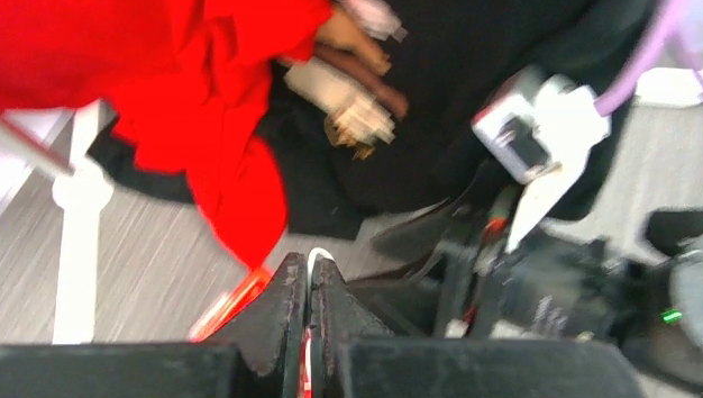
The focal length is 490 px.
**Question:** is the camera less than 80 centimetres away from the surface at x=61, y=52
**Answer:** Yes

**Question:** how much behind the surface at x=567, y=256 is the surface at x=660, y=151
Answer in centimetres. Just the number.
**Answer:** 24.9

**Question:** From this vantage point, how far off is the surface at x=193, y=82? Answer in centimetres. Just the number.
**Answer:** 46.8

